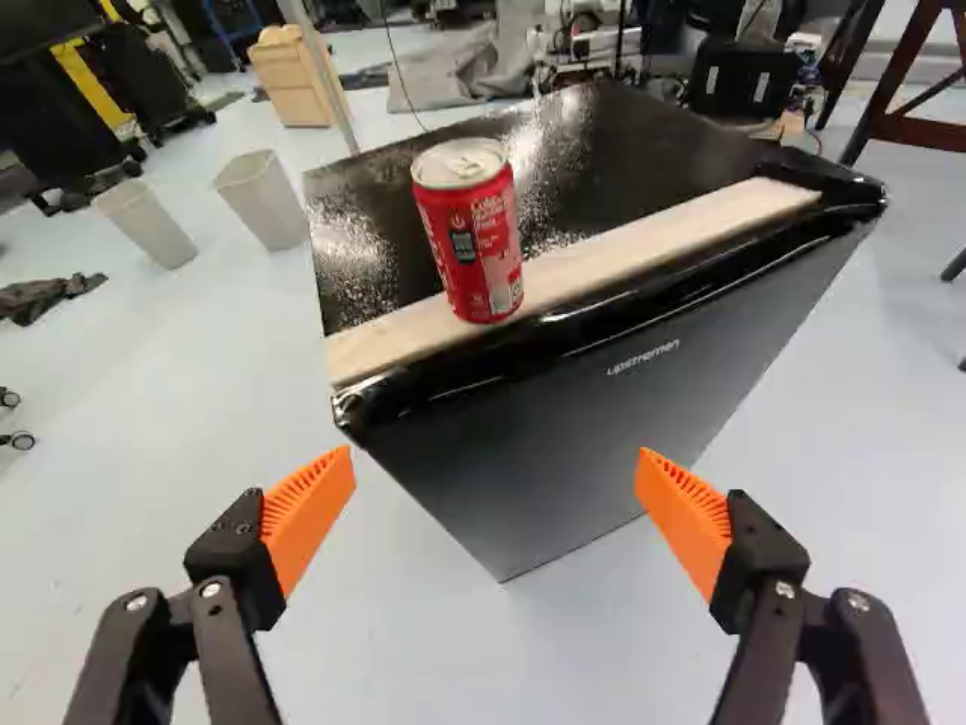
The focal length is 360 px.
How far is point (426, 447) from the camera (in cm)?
28.9
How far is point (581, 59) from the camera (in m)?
1.877
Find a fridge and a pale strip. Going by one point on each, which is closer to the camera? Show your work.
Fridge: at (589, 431), depth ~ 38.2 cm
Pale strip: at (672, 246), depth ~ 29.2 cm
Compare the depths: 29.2 < 38.2
Answer: pale strip
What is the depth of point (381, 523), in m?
0.997
